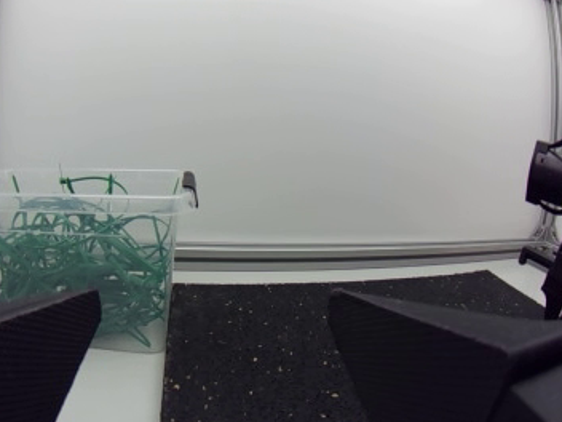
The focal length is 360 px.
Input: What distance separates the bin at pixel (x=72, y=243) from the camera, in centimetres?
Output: 28.9
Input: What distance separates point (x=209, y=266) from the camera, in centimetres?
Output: 59.3
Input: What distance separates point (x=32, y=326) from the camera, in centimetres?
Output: 6.6
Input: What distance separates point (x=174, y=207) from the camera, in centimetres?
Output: 30.0
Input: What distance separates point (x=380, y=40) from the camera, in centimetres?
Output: 62.3
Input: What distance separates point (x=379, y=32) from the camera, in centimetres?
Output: 61.9
